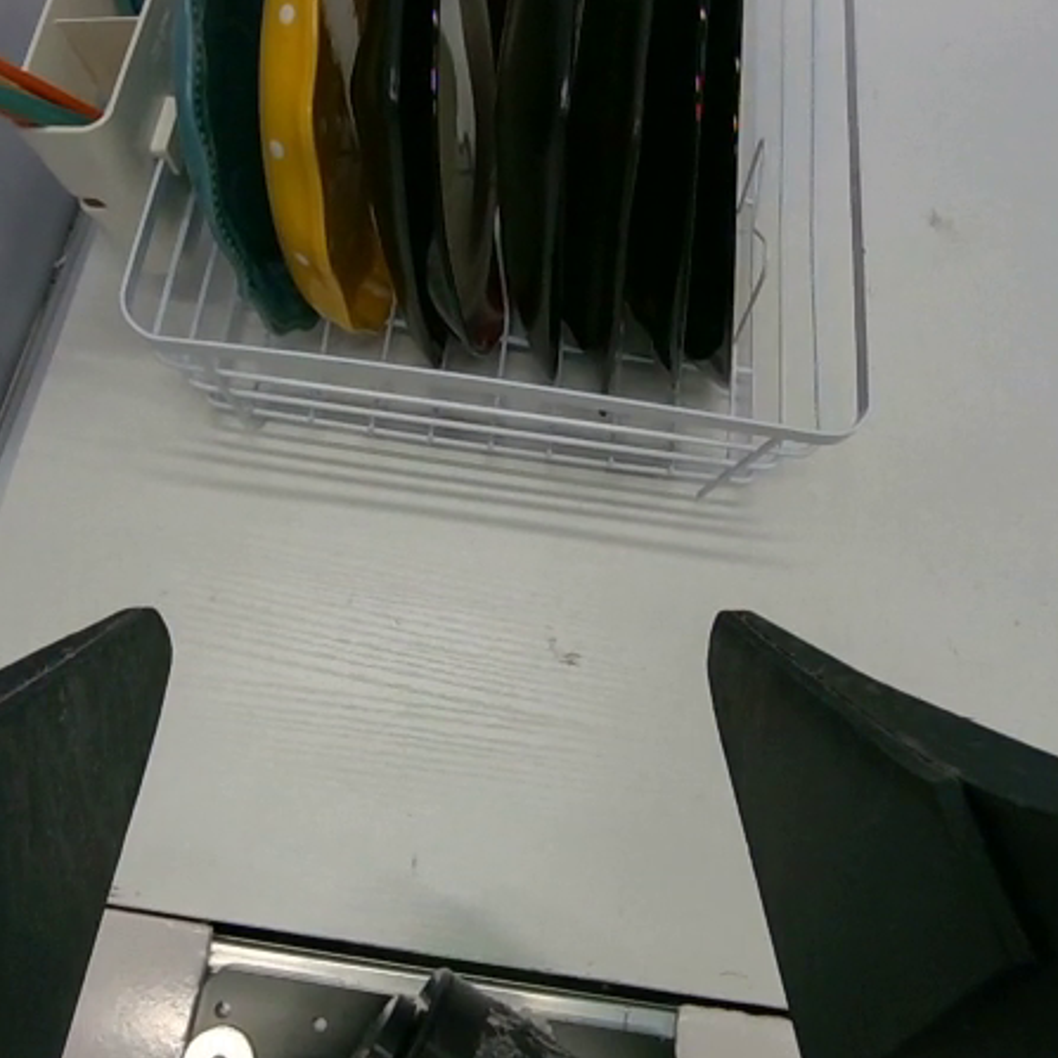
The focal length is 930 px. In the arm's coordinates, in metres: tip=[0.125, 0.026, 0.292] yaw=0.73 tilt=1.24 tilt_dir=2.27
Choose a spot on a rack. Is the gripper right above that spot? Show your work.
Rack: at (507, 417)
Going straight down, the gripper lands at: (407, 772)
Gap right in the image ≈ 0.042 m
Gap up in the image ≈ 0.162 m
Image right, in the arm's axes = (cos(yaw), sin(yaw)) = (cos(0.73), sin(0.73)) = (0.745, 0.667)
Image up, in the arm's axes = (-sin(yaw), cos(yaw)) = (-0.667, 0.745)
Move = gap right · image right + gap up · image up = 0.042 · (0.745, 0.667) + 0.162 · (-0.667, 0.745) = (-0.077, 0.149) m
New position = tip + move = (0.125, 0.026) + (-0.077, 0.149) = (0.048, 0.175) m
Length of the move = √((-0.077)² + 0.149²) = 0.168 m
Lined up (within 0.02 m)? 0.168 ≥ 0.02, so no
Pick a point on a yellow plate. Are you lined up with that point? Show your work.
Yellow plate: at (318, 147)
Going straight down, the gripper lands at: (407, 772)
Gap right in the image ≈ -0.042 m
Gap up in the image ≈ 0.201 m
Image right, in the arm's axes = (cos(yaw), sin(yaw)) = (cos(0.73), sin(0.73)) = (0.745, 0.667)
Image up, in the arm's axes = (-sin(yaw), cos(yaw)) = (-0.667, 0.745)
Move = gap right · image right + gap up · image up = -0.042 · (0.745, 0.667) + 0.201 · (-0.667, 0.745) = (-0.165, 0.122) m
New position = tip + move = (0.125, 0.026) + (-0.165, 0.122) = (-0.040, 0.148) m
Length of the move = √((-0.165)² + 0.122²) = 0.205 m
Lined up (within 0.02 m)? 0.205 ≥ 0.02, so no
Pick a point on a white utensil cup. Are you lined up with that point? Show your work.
White utensil cup: at (81, 86)
Going straight down, the gripper lands at: (407, 772)
Gap right in the image ≈ -0.150 m
Gap up in the image ≈ 0.271 m
Image right, in the arm's axes = (cos(yaw), sin(yaw)) = (cos(0.73), sin(0.73)) = (0.745, 0.667)
Image up, in the arm's axes = (-sin(yaw), cos(yaw)) = (-0.667, 0.745)
Move = gap right · image right + gap up · image up = -0.150 · (0.745, 0.667) + 0.271 · (-0.667, 0.745) = (-0.293, 0.102) m
New position = tip + move = (0.125, 0.026) + (-0.293, 0.102) = (-0.168, 0.128) m
Length of the move = √((-0.293)² + 0.102²) = 0.310 m
Lined up (within 0.02 m)? 0.310 ≥ 0.02, so no
